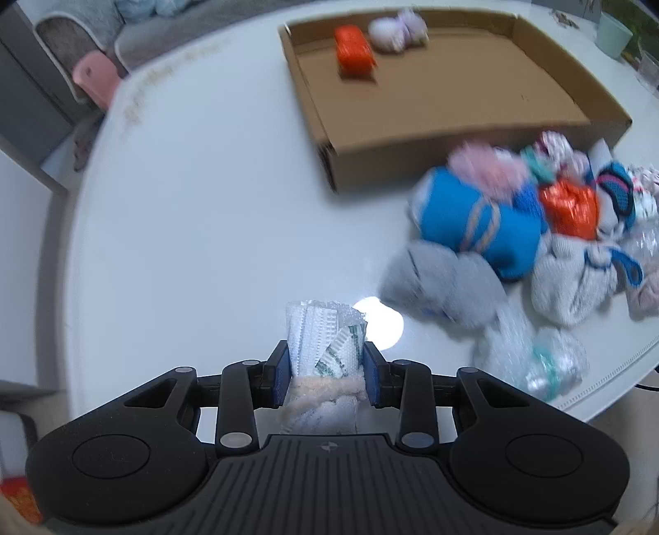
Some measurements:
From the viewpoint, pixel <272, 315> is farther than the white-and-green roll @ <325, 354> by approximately 0.083 meters.
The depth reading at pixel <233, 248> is 0.227 meters.
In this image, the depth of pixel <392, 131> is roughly 0.240 meters.
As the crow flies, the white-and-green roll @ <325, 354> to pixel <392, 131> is 0.204 meters.
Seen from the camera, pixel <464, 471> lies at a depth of 0.050 meters.
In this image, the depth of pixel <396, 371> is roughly 0.105 meters.
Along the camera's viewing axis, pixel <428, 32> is 0.290 meters out.
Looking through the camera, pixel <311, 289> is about 0.210 meters away.
